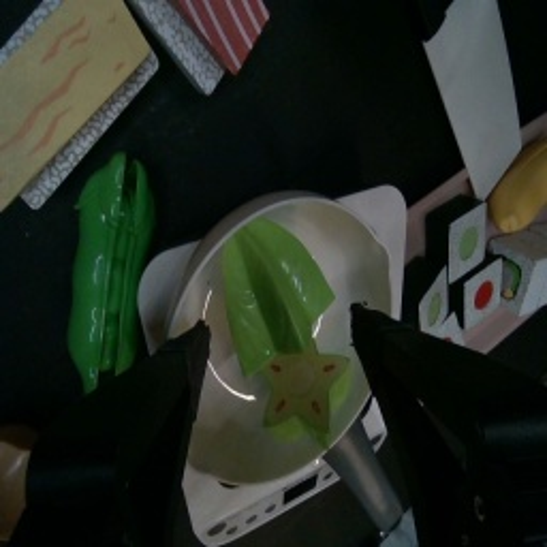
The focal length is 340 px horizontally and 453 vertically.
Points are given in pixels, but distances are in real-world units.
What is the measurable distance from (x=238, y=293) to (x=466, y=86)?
0.593 feet

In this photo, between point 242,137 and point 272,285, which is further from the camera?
point 242,137

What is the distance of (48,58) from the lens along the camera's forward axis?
117mm

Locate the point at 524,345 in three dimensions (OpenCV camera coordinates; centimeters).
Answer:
(25.6, 5.3, 33.9)

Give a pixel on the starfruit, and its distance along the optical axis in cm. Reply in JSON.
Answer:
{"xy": [276, 321], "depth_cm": 13.9}

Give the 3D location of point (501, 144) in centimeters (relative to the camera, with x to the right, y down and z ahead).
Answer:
(16.0, -7.0, 23.4)

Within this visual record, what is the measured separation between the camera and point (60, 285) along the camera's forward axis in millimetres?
168

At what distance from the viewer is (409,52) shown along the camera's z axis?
19.6 centimetres

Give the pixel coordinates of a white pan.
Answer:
(362, 231)

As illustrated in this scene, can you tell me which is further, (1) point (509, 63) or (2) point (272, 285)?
(1) point (509, 63)

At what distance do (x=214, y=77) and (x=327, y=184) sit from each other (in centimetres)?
8.6

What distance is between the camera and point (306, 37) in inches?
6.84

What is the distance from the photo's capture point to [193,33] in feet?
0.454

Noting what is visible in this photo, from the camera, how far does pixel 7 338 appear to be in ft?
0.549

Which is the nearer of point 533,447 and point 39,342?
point 533,447

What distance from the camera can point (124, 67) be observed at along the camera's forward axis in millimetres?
125

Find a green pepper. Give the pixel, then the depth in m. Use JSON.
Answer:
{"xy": [107, 261], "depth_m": 0.150}

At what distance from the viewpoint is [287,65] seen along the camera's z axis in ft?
0.573

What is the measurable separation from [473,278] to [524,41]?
0.123 m

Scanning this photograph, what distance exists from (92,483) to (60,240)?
0.124 m
